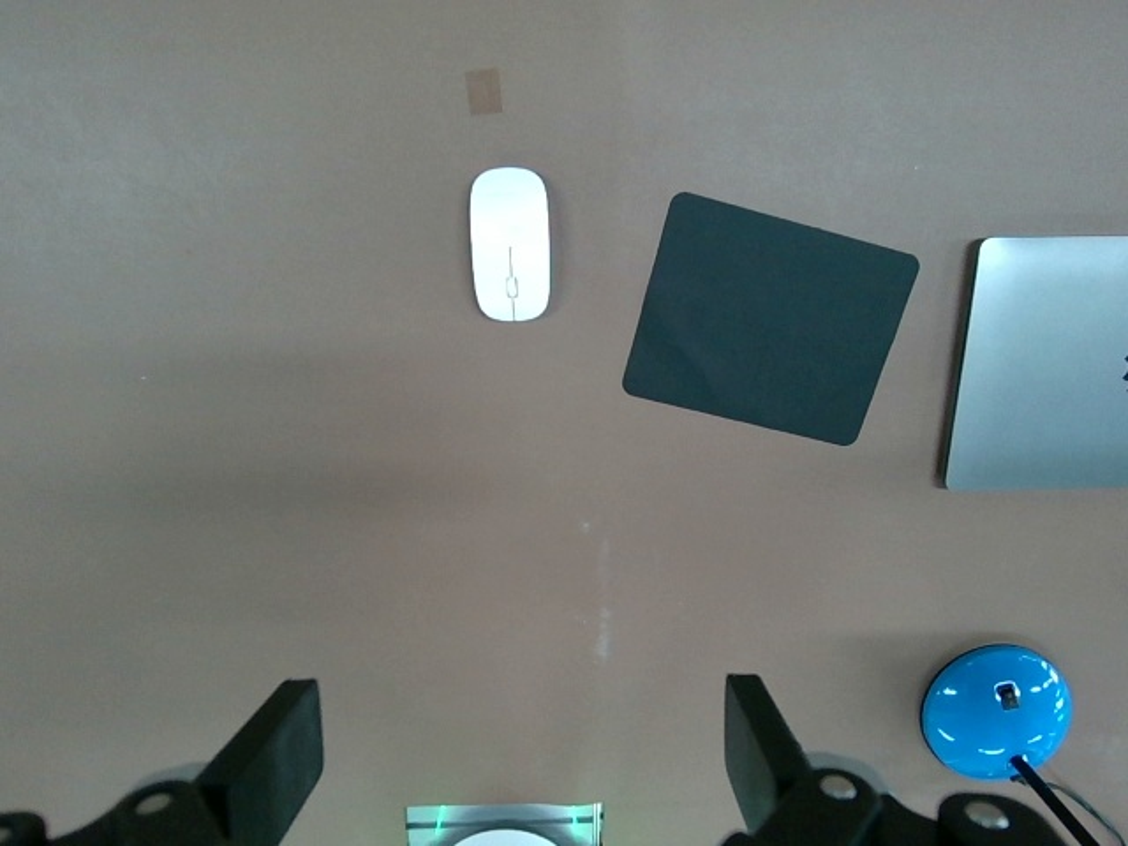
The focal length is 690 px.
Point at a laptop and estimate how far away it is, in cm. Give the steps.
Location: (1040, 415)
Edges: (1036, 238), (1036, 487)
Apparent span = 487 − 238 = 249 px
True span ≈ 21.1 cm
Distance from the camera = focal length × true span / apparent span = 690 × 21.1 / 249 = 58.5 cm
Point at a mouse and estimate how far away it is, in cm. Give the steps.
Location: (512, 256)
Edges: (507, 167), (512, 321)
Apparent span = √((512 − 507)² + (321 − 167)²) = 154 px
True span ≈ 11.3 cm
Distance from the camera = focal length × true span / apparent span = 690 × 11.3 / 154 = 50.6 cm
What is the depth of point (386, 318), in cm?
53.9
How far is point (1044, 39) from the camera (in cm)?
50.0
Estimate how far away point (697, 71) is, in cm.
49.7
